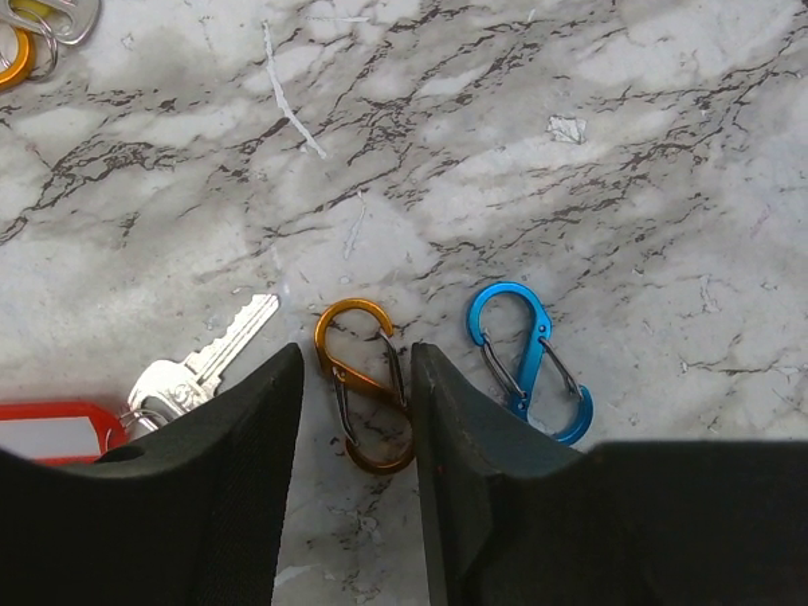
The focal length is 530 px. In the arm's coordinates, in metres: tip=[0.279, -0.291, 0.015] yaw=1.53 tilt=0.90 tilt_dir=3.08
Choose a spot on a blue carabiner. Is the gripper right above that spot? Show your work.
Blue carabiner: pixel (520, 384)
Going straight down, the gripper lands at: (358, 354)
Offset right in the image ~ 0.046 m
Offset up in the image ~ -0.008 m
Image right, in the arm's axes = (cos(yaw), sin(yaw)) = (cos(1.53), sin(1.53)) = (0.041, 0.999)
Image up, in the arm's axes = (-sin(yaw), cos(yaw)) = (-0.999, 0.041)
Move = offset right * image right + offset up * image up = 0.046 * (0.041, 0.999) + (-0.008) * (-0.999, 0.041) = (0.010, 0.046) m
Goal = tip + move = (0.279, -0.291) + (0.010, 0.046) = (0.289, -0.245) m
Length of the move = sqrt(0.010**2 + 0.046**2) = 0.047 m
Lined up (within 0.02 m)? 0.047 >= 0.02, so no
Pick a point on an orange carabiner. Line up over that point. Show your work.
Orange carabiner: pixel (346, 378)
Going straight down, the gripper lands at: (358, 354)
Offset right in the image ~ -0.003 m
Offset up in the image ~ -0.006 m
Image right, in the arm's axes = (cos(yaw), sin(yaw)) = (cos(1.53), sin(1.53)) = (0.041, 0.999)
Image up, in the arm's axes = (-sin(yaw), cos(yaw)) = (-0.999, 0.041)
Move = offset right * image right + offset up * image up = -0.003 * (0.041, 0.999) + (-0.006) * (-0.999, 0.041) = (0.006, -0.003) m
Goal = tip + move = (0.279, -0.291) + (0.006, -0.003) = (0.285, -0.294) m
Length of the move = sqrt(0.006**2 + (-0.003)**2) = 0.007 m
Lined up already (within 0.02 m)? 0.007 < 0.02, so yes
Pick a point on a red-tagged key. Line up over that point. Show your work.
Red-tagged key: pixel (46, 431)
Going straight down, the gripper lands at: (358, 354)
Offset right in the image ~ -0.086 m
Offset up in the image ~ -0.020 m
Image right, in the arm's axes = (cos(yaw), sin(yaw)) = (cos(1.53), sin(1.53)) = (0.041, 0.999)
Image up, in the arm's axes = (-sin(yaw), cos(yaw)) = (-0.999, 0.041)
Move = offset right * image right + offset up * image up = -0.086 * (0.041, 0.999) + (-0.020) * (-0.999, 0.041) = (0.016, -0.087) m
Goal = tip + move = (0.279, -0.291) + (0.016, -0.087) = (0.295, -0.378) m
Length of the move = sqrt(0.016**2 + (-0.087)**2) = 0.088 m
Lined up already (within 0.02 m)? 0.088 >= 0.02, so no
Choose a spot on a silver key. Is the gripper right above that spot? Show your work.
Silver key: pixel (183, 384)
Going straight down, the gripper lands at: (358, 354)
Offset right in the image ~ -0.051 m
Offset up in the image ~ -0.008 m
Image right, in the arm's axes = (cos(yaw), sin(yaw)) = (cos(1.53), sin(1.53)) = (0.041, 0.999)
Image up, in the arm's axes = (-sin(yaw), cos(yaw)) = (-0.999, 0.041)
Move = offset right * image right + offset up * image up = -0.051 * (0.041, 0.999) + (-0.008) * (-0.999, 0.041) = (0.006, -0.051) m
Goal = tip + move = (0.279, -0.291) + (0.006, -0.051) = (0.285, -0.342) m
Length of the move = sqrt(0.006**2 + (-0.051)**2) = 0.051 m
Lined up (within 0.02 m)? 0.051 >= 0.02, so no
